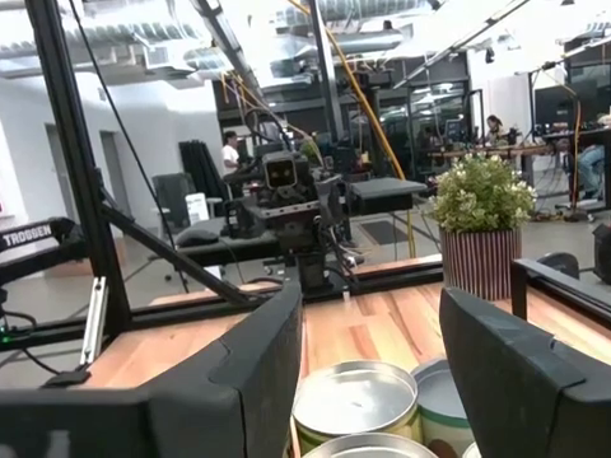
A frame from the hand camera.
Give me the range from the camera to the point at 397,190. (in cm) Leave out the unit.
115.1
Quick check: how far is the point at 406,335 from the point at 397,190 in cm? Leave out the unit.
63.9
Tell me the depth offset from the point at 385,392 to the point at 406,335. (in cm) Leave out the unit.
36.2
